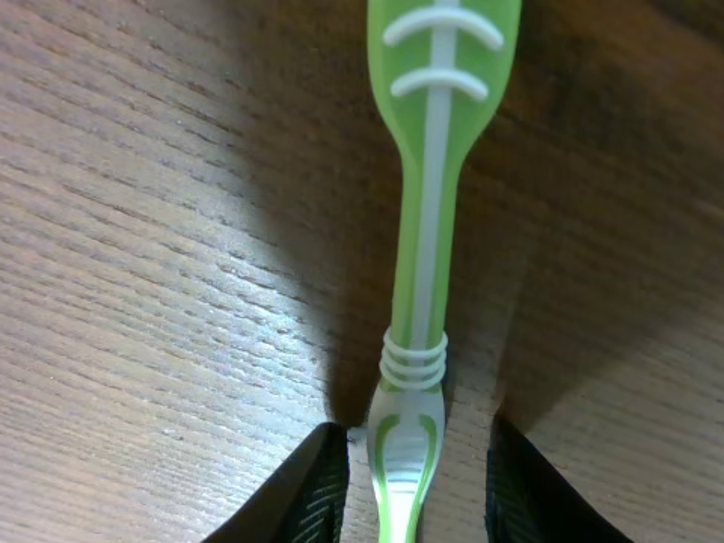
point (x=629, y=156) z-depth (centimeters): 6.2
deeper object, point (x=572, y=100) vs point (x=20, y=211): point (x=20, y=211)
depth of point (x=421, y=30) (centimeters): 5.3
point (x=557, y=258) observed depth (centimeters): 7.1
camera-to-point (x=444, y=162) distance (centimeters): 6.0
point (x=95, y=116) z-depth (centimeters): 7.1
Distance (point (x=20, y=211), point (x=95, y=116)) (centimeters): 2.4
